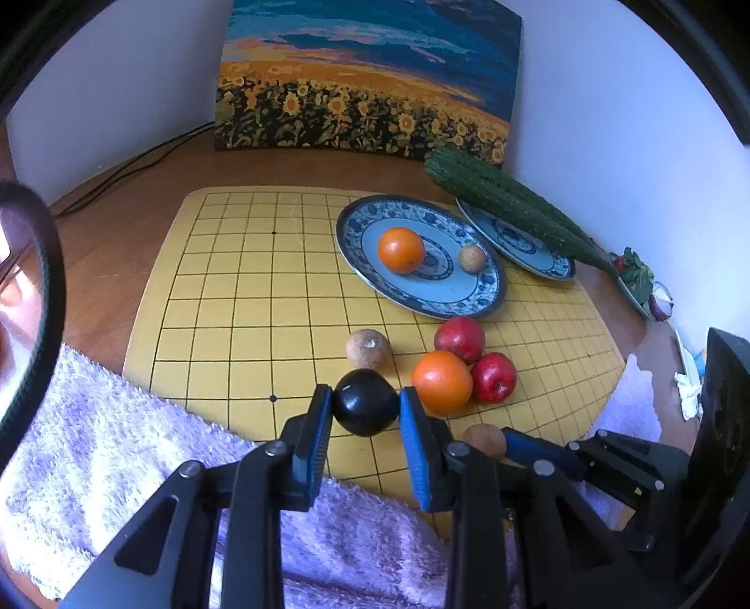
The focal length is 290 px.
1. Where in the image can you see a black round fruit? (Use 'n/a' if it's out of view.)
(364, 400)
